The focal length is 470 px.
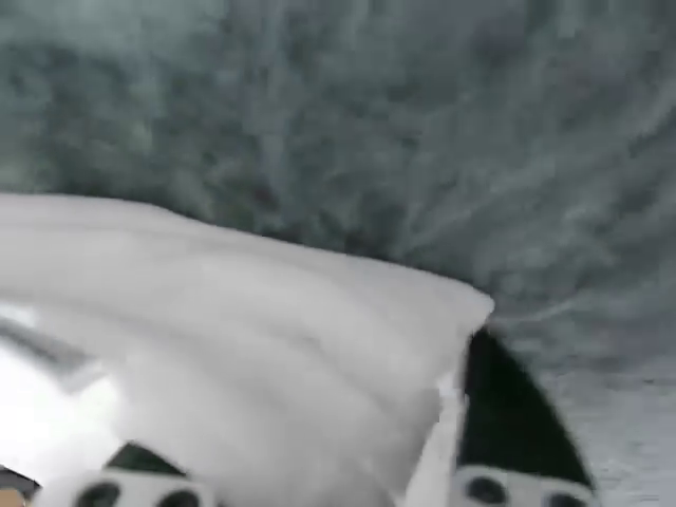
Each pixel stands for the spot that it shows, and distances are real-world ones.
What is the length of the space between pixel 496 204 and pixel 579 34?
0.030 meters

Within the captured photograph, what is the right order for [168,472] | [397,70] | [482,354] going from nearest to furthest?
1. [397,70]
2. [168,472]
3. [482,354]

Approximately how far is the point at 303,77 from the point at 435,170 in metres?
0.027

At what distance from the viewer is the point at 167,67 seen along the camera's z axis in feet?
0.241

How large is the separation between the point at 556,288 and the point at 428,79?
0.180ft

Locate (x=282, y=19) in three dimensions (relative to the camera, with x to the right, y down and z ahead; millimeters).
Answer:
(-9, -32, 66)

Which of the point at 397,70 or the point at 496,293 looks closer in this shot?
the point at 397,70

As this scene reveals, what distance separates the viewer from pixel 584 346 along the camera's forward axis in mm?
115

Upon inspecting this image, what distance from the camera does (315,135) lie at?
79 millimetres

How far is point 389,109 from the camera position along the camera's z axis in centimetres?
7.4

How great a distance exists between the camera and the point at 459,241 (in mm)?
93

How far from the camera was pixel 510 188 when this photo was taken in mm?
82

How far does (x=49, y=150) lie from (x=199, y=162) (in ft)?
0.094

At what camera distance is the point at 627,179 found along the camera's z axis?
7.8cm

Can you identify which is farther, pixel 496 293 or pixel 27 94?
pixel 496 293

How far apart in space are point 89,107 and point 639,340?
0.404 ft

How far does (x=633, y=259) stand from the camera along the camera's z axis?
0.299ft

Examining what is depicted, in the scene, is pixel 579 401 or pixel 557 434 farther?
pixel 579 401

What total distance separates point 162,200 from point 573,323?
9.3 centimetres

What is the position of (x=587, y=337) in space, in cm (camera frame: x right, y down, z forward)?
(5.6, 1.9, 11.1)

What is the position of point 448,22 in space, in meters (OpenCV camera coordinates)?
(0.013, -0.031, 0.063)

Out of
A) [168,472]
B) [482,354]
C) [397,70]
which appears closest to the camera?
[397,70]

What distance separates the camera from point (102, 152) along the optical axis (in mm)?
88
